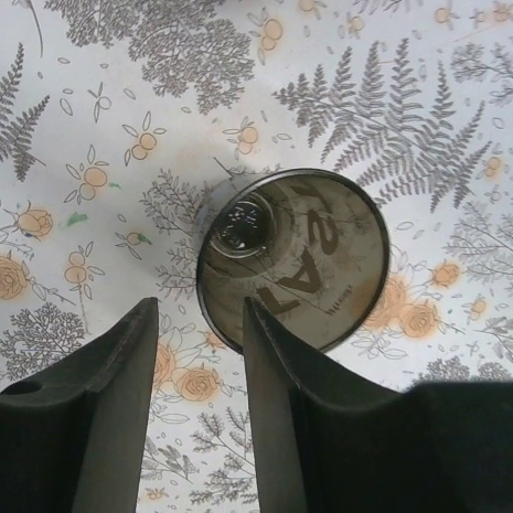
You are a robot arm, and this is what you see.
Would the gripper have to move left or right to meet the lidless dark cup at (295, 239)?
Should be right.
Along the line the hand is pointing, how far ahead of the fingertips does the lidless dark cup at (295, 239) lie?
About 89 mm.
